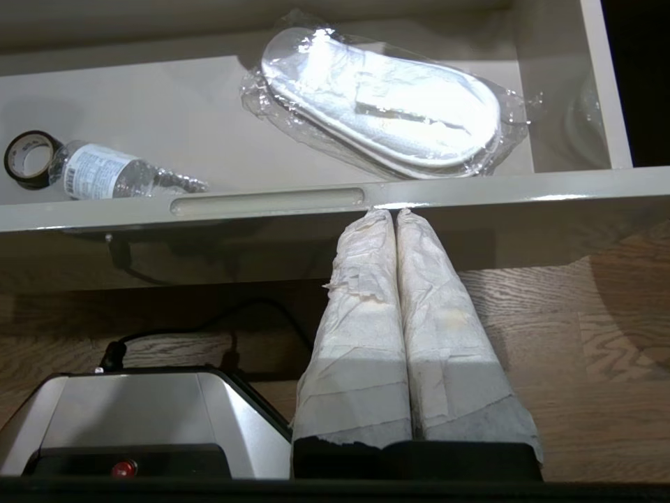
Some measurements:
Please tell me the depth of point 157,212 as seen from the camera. 11.4 inches
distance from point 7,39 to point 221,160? 12.2 inches
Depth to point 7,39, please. 22.1 inches
